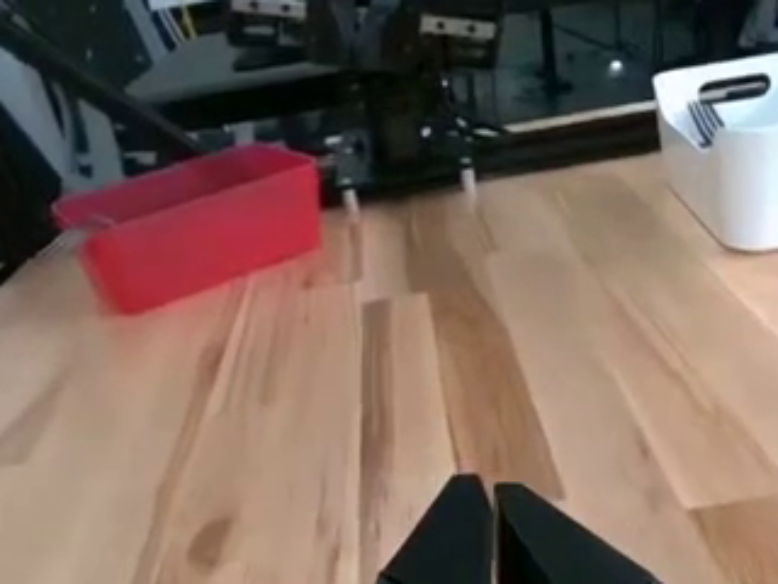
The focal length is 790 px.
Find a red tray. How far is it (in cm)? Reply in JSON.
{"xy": [207, 217], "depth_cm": 57.1}
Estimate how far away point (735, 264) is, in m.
0.499
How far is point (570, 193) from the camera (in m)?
0.660
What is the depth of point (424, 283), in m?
0.543
